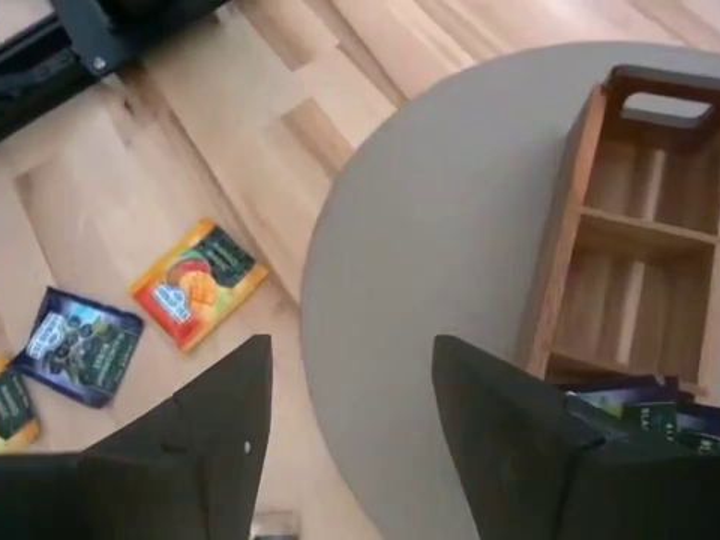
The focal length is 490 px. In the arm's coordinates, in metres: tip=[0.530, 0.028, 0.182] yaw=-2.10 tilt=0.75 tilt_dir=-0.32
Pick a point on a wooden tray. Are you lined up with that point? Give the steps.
Wooden tray: pixel (641, 239)
Going straight down, the gripper lands at: (391, 419)
Error right in the picture ~ 0.139 m
Error up in the picture ~ 0.088 m
Picture right, in the arm's axes = (cos(yaw), sin(yaw)) = (cos(-2.10), sin(-2.10)) = (-0.505, -0.863)
Picture up, in the arm's axes = (-sin(yaw), cos(yaw)) = (0.863, -0.505)
Move = error right * picture right + error up * picture up = 0.139 * (-0.505, -0.863) + 0.088 * (0.863, -0.505) = (0.006, -0.164) m
Target = tip + move = (0.530, 0.028) + (0.006, -0.164) = (0.536, -0.136) m
Length of the move = sqrt(0.006**2 + (-0.164)**2) = 0.164 m
Lined up (within 0.02 m)? 0.164 >= 0.02, so no
